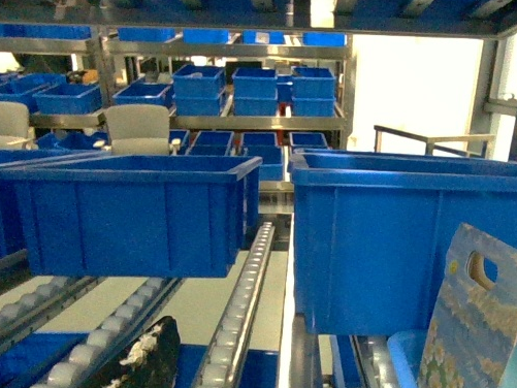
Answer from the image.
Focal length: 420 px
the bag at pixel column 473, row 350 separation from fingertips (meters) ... 0.216
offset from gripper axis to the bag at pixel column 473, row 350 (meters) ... right: 0.100, then down: 0.142
